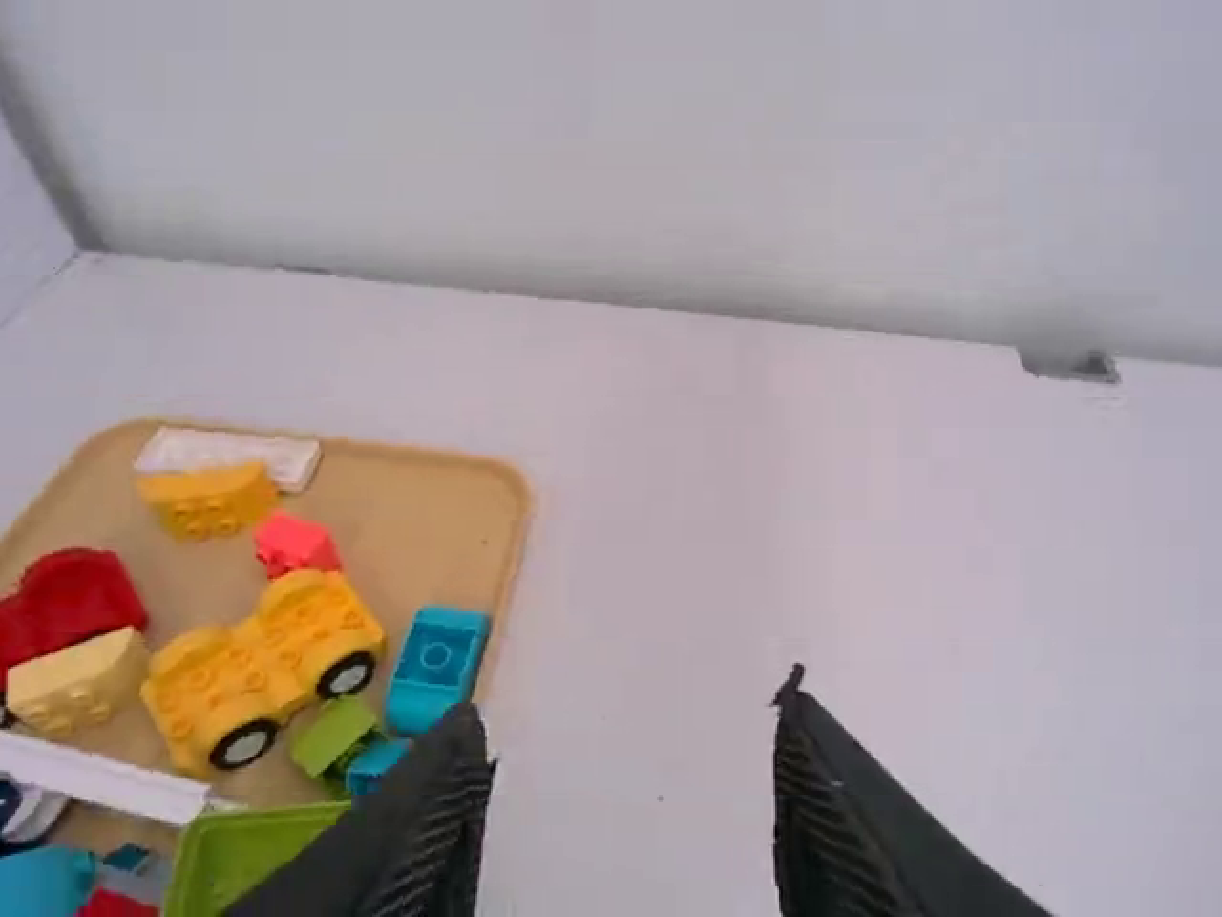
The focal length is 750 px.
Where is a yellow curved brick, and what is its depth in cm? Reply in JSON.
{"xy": [209, 501], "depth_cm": 38.7}
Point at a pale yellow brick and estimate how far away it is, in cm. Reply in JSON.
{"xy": [75, 684], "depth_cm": 31.7}
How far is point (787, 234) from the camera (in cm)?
52.9
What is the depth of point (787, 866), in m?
0.088
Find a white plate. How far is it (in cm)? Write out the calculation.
Pixel: (228, 453)
Endpoints: (139, 451), (316, 466)
Size in the image = sqrt((316 - 139)**2 + (466 - 451)**2) = 178 px
Real size ~ 10.4 cm
Depth = focal length * real size / size in the image = 750 * 10.4 / 178 = 43.8 cm
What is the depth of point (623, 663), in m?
0.367
